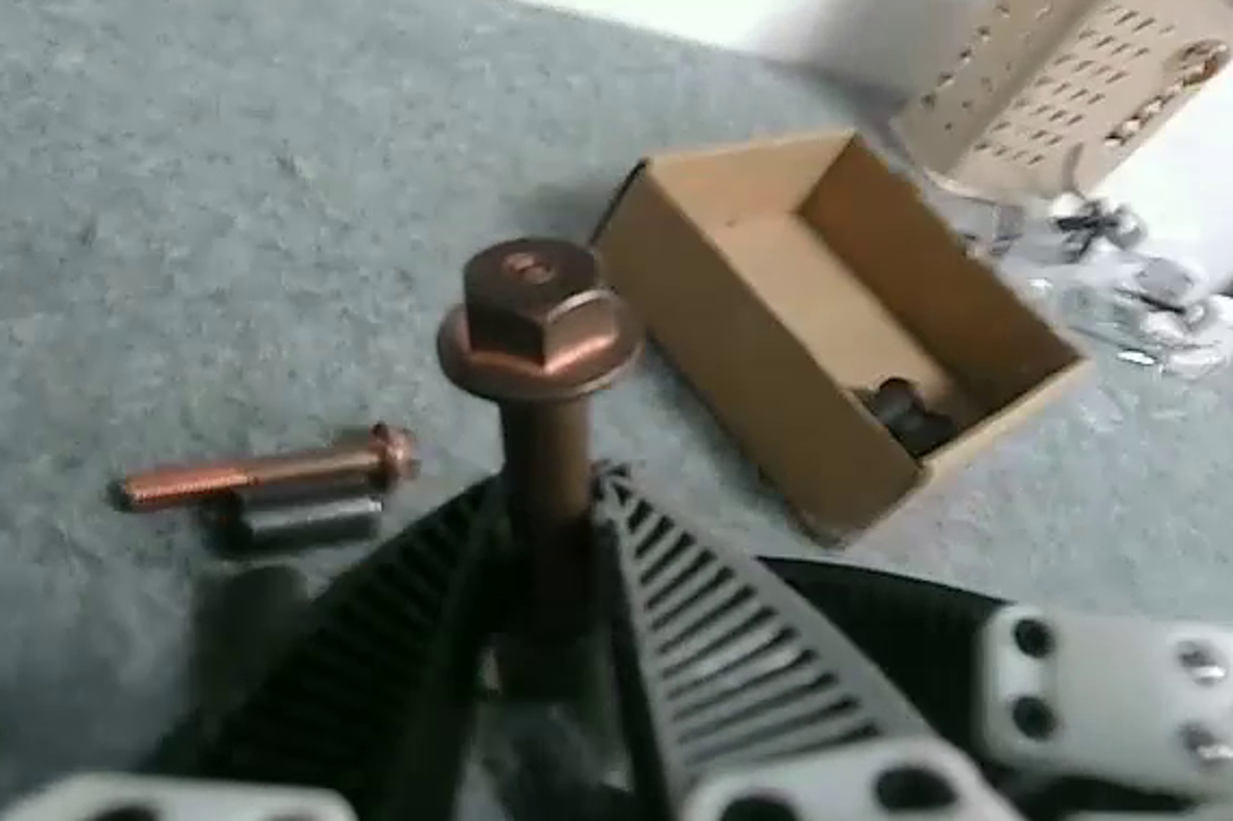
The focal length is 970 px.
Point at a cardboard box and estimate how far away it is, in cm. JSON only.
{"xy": [789, 269], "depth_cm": 44.3}
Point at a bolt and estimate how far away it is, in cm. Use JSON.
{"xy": [540, 334], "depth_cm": 9.7}
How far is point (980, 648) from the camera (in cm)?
12.9
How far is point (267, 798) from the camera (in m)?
0.073
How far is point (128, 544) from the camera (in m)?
0.233
